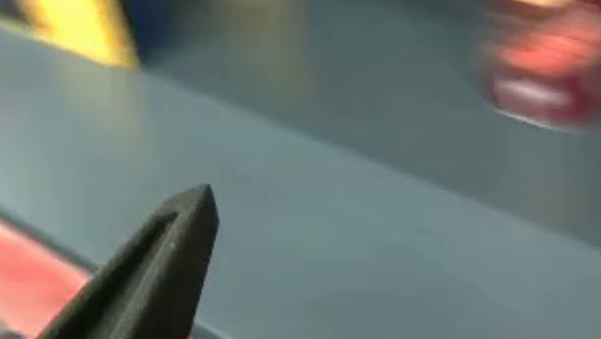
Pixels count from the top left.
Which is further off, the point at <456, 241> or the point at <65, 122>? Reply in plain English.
Comparing how far the point at <456, 241> and the point at <65, 122> are from the camera, the farther is the point at <65, 122>.
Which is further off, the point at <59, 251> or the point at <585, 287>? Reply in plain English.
Comparing how far the point at <59, 251> and the point at <585, 287> are from the camera, the farther is the point at <59, 251>.
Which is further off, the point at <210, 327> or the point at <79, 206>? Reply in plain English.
Comparing how far the point at <210, 327> and the point at <79, 206> are from the camera, the farther is the point at <79, 206>.
